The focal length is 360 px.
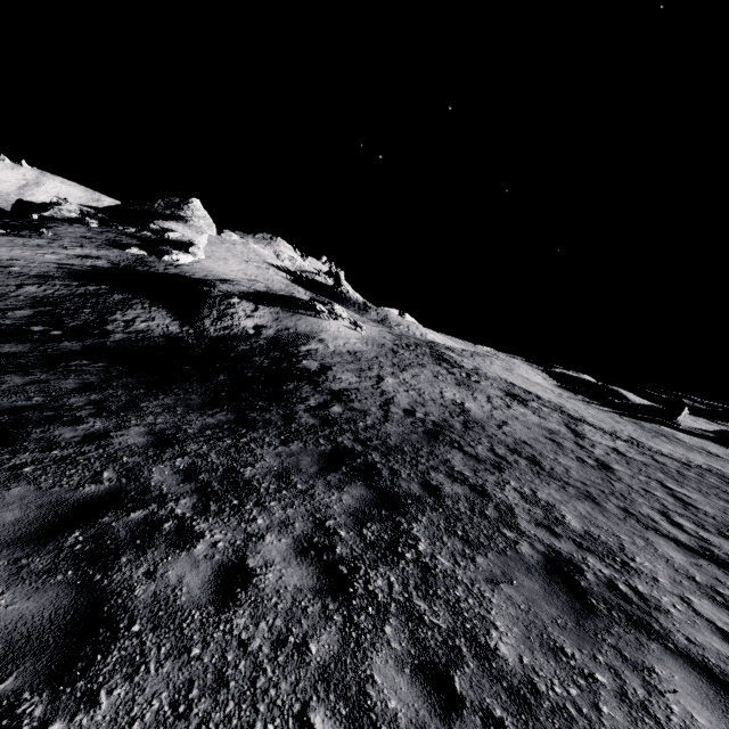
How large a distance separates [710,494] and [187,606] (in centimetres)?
1534

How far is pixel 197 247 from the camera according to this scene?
163 feet

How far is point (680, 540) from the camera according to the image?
7.12 m

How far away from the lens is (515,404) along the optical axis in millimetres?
20469

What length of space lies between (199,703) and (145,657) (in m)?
0.55

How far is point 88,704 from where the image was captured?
2248mm

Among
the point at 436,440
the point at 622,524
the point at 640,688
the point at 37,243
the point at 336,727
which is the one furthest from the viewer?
the point at 37,243

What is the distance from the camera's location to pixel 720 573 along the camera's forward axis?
6.10 meters

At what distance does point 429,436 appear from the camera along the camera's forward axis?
34.2ft

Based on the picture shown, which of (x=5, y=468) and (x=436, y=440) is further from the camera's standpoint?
(x=436, y=440)

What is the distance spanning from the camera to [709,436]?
137 ft

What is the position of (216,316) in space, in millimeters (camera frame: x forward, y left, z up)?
(23234, 9403, 3086)

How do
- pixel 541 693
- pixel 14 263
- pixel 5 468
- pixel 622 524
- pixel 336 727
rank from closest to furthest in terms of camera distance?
1. pixel 336 727
2. pixel 541 693
3. pixel 5 468
4. pixel 622 524
5. pixel 14 263

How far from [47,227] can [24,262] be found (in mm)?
21893

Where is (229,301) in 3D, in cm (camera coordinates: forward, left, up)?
(2608, 966, 452)

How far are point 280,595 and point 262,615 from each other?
29 centimetres

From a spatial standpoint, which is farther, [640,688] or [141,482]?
[141,482]

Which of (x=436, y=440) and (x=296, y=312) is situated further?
(x=296, y=312)

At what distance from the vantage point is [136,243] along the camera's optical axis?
152 feet

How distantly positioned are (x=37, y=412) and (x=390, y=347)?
23.6 m

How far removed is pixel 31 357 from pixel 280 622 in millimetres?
12816

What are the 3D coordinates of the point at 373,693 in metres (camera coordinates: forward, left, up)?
(2.71, -0.06, -2.44)

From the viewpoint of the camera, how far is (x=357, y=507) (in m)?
5.52
